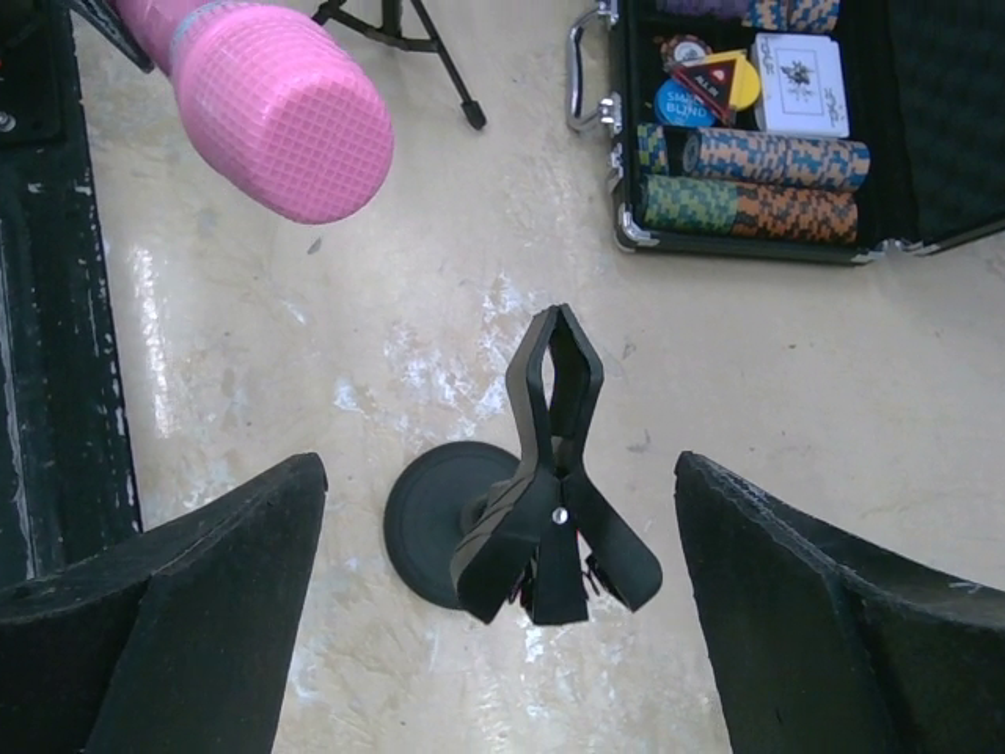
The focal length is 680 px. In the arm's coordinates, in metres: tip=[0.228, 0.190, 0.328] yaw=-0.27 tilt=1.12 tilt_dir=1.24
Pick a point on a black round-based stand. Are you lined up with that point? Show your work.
Black round-based stand: at (443, 483)
Spot straight below the gripper: (483, 518)
Error right in the picture ≈ 0.003 m
Error up in the picture ≈ 0.055 m
Picture right, in the arm's axes = (cos(yaw), sin(yaw)) = (cos(-0.27), sin(-0.27)) = (0.964, -0.267)
Picture up, in the arm's axes = (-sin(yaw), cos(yaw)) = (0.267, 0.964)
Move = error right × picture right + error up × picture up = 0.003 × (0.964, -0.267) + 0.055 × (0.267, 0.964) = (0.018, 0.052) m
Goal = tip + move = (0.228, 0.190) + (0.018, 0.052) = (0.246, 0.242) m
Length of the move = √(0.018² + 0.052²) = 0.055 m
Lined up (within 0.02 m)? 0.055 ≥ 0.02, so no
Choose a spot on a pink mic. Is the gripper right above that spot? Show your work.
Pink mic: at (285, 118)
Spot straight below the gripper: (483, 518)
Error right in the picture ≈ -0.048 m
Error up in the picture ≈ 0.078 m
Picture right, in the arm's axes = (cos(yaw), sin(yaw)) = (cos(-0.27), sin(-0.27)) = (0.964, -0.267)
Picture up, in the arm's axes = (-sin(yaw), cos(yaw)) = (0.267, 0.964)
Move = error right × picture right + error up × picture up = -0.048 × (0.964, -0.267) + 0.078 × (0.267, 0.964) = (-0.025, 0.088) m
Goal = tip + move = (0.228, 0.190) + (-0.025, 0.088) = (0.203, 0.278) m
Length of the move = √((-0.025)² + 0.088²) = 0.091 m
Lined up (within 0.02 m)? 0.091 ≥ 0.02, so no
